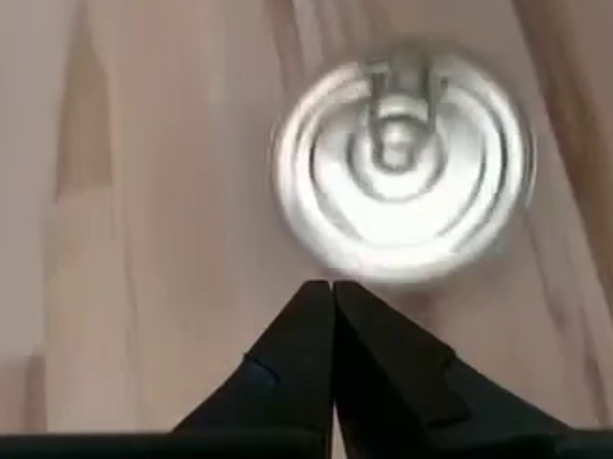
Input: Give me the range from the camera to the surface at (62, 401). Reply in plain English.
Output: Its depth is about 0.249 m.
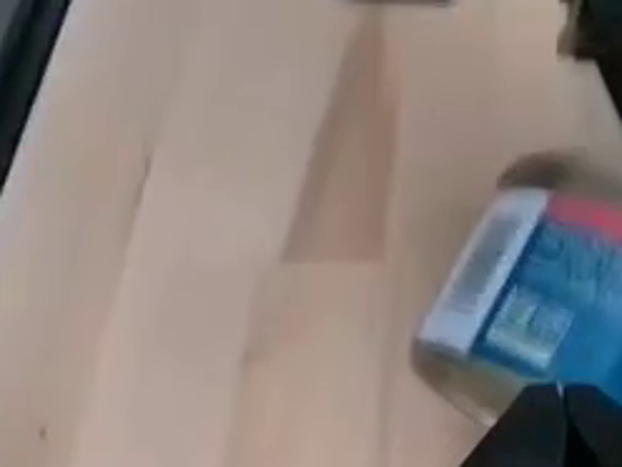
Input: Give me the range from the camera to the surface at (410, 109). Reply in plain English.
Output: Its depth is about 0.265 m.
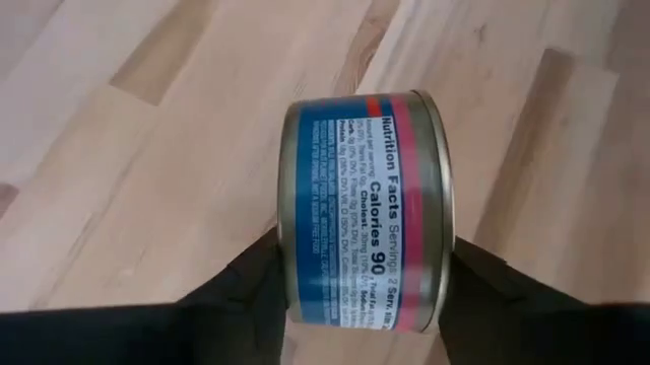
Input: Give me the range from the camera to the surface at (535, 170). Reply in plain English.
Output: Its depth is about 0.175 m.
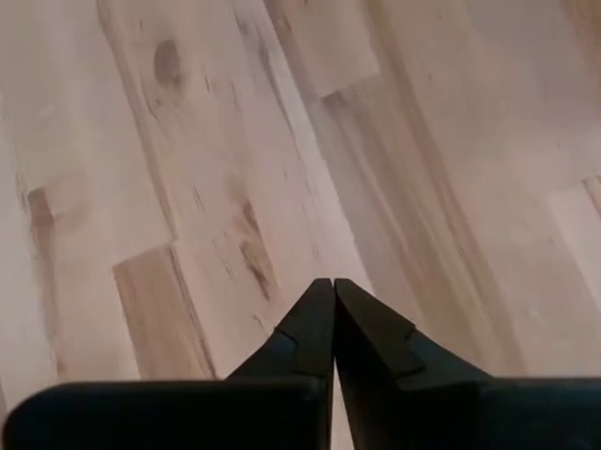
Input: Give me the range from the camera to the surface at (311, 255). Reply in plain English.
Output: Its depth is about 0.204 m.
